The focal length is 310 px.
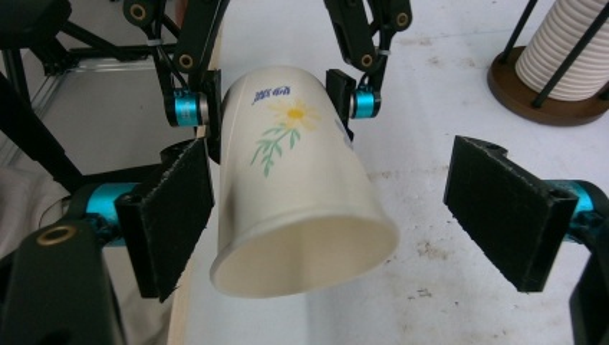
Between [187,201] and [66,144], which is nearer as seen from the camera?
[187,201]

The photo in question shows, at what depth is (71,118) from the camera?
1.213 metres

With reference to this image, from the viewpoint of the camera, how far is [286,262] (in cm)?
10.6

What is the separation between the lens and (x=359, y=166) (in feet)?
0.361

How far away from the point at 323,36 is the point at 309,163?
12.80 inches

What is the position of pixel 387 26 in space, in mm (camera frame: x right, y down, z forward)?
(36, -64, 137)

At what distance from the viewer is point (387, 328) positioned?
0.653 feet

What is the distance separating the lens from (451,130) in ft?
0.937

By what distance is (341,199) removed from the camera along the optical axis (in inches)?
3.47

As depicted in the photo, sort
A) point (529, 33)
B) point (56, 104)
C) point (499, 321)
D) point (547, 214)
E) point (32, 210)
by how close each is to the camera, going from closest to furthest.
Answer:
point (547, 214) → point (499, 321) → point (529, 33) → point (32, 210) → point (56, 104)

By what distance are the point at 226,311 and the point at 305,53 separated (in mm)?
281

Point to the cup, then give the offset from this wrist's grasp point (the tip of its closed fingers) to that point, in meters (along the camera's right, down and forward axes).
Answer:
(302, 187), offset (-0.009, -0.002, -0.024)

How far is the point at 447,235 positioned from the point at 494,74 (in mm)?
185

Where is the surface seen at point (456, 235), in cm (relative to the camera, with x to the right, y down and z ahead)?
(11.3, 4.7, 23.1)

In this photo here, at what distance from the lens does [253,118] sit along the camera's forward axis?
0.115 meters

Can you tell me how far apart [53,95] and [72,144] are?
0.346 meters

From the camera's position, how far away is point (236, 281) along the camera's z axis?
10.1 centimetres

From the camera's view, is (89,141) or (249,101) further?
(89,141)
